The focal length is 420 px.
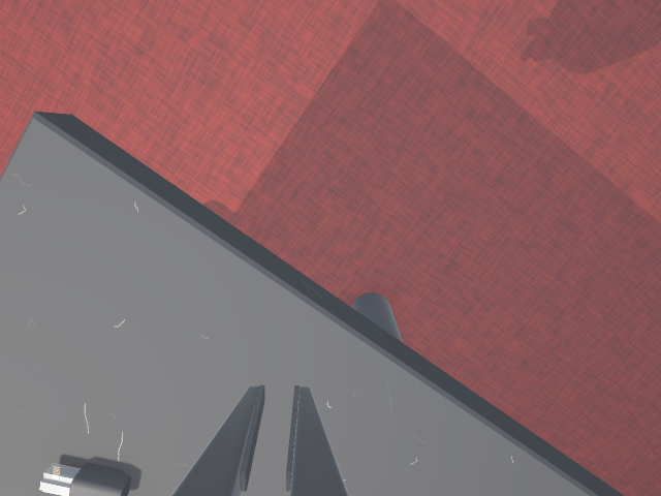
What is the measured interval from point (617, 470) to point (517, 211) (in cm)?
73.6

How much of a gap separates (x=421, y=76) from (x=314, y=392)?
756mm

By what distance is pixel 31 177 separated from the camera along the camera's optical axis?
17.7 cm

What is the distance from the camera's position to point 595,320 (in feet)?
3.097

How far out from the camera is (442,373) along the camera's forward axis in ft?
0.739

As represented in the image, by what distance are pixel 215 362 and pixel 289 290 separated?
0.051m

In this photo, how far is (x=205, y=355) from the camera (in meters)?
0.198

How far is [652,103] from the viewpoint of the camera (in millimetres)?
824

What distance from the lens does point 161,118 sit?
32.92 inches

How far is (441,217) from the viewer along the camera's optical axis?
0.885 metres

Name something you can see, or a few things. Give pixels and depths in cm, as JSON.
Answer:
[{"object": "plug", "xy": [85, 481], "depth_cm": 20.2}]

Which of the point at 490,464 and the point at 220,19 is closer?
the point at 490,464

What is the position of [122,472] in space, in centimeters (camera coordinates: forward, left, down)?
(21.1, 10.6, 11.4)

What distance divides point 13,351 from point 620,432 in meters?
1.256

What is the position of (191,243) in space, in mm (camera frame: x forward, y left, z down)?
(184, 61, -2)

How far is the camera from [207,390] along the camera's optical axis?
0.203m

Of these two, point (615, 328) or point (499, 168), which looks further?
point (615, 328)

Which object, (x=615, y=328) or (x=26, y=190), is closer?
(x=26, y=190)
